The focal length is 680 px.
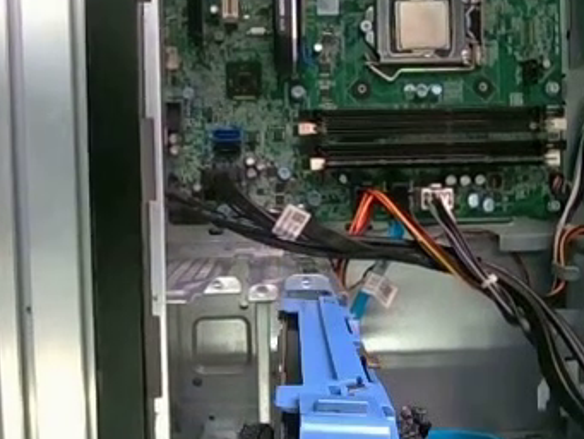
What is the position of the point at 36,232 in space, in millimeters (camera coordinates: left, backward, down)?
(161, -426, 8)

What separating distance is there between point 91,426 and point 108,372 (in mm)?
200

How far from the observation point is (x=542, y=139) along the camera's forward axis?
0.407m

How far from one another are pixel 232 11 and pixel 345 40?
0.231 feet

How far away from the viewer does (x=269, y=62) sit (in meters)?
0.405

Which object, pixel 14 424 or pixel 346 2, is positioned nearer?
pixel 346 2

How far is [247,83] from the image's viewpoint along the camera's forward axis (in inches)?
15.91

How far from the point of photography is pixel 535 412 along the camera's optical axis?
443mm

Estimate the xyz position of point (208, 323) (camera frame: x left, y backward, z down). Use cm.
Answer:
(5.3, -42.9, 6.5)

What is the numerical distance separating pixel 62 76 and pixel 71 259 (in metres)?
0.115

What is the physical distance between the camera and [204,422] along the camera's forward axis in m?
0.430

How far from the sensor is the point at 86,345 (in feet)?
1.416

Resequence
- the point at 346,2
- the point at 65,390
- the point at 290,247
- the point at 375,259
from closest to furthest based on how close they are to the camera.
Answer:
the point at 290,247, the point at 375,259, the point at 346,2, the point at 65,390

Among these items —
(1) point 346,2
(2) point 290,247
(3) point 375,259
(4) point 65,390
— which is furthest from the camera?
(4) point 65,390

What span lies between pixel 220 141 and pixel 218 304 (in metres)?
0.104

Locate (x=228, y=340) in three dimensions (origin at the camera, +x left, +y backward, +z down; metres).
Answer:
(0.040, -0.430, 0.075)

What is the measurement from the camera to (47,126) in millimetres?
422

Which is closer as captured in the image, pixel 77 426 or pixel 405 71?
pixel 405 71

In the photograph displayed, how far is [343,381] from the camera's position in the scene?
0.156m

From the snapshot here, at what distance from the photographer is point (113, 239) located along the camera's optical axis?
0.254 meters

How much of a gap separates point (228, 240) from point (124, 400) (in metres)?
0.176

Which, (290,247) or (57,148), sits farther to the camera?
(57,148)

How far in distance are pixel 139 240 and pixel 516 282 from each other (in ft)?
0.695
